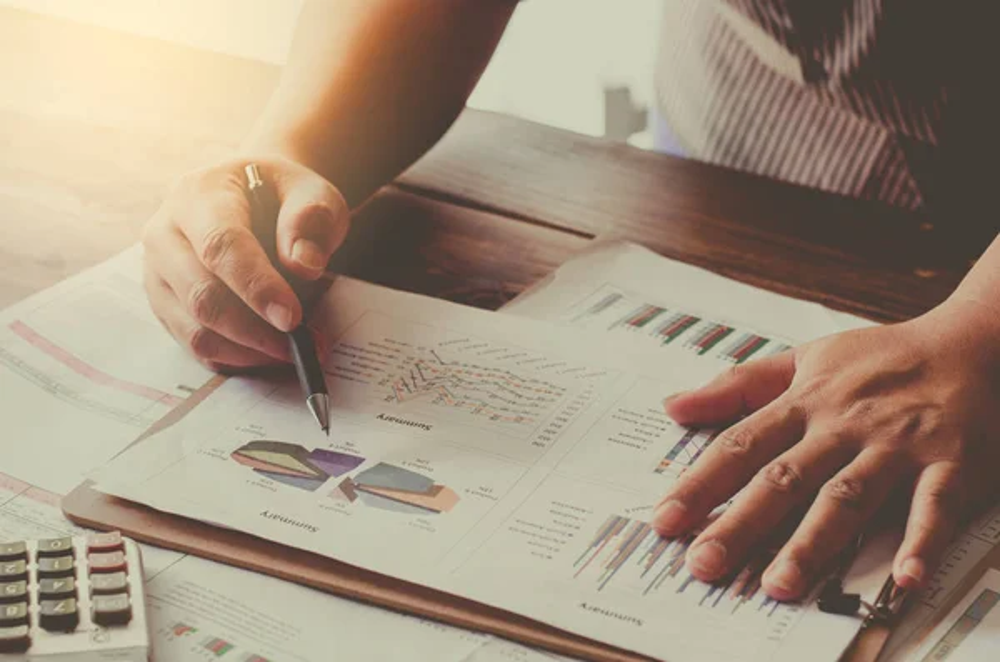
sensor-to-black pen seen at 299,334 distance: 0.84 m
